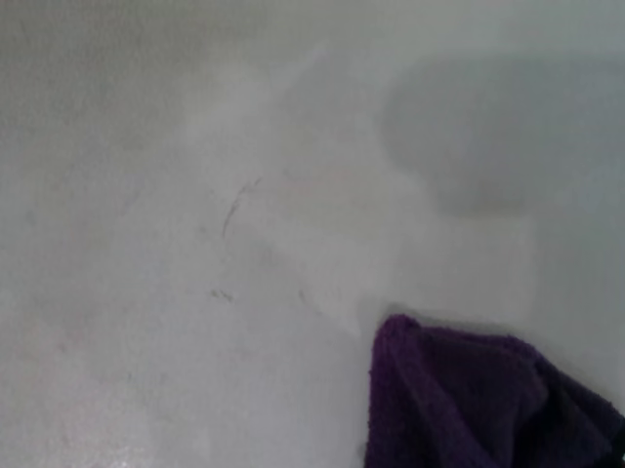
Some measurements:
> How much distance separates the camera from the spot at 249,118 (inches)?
Looks like 8.2 in.
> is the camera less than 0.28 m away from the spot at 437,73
Yes.
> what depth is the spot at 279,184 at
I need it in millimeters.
Close to 209 mm.
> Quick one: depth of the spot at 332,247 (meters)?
Looks like 0.213 m.
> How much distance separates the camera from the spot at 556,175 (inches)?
The depth is 8.9 in.
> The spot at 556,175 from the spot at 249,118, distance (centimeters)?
I get 11.7 cm.
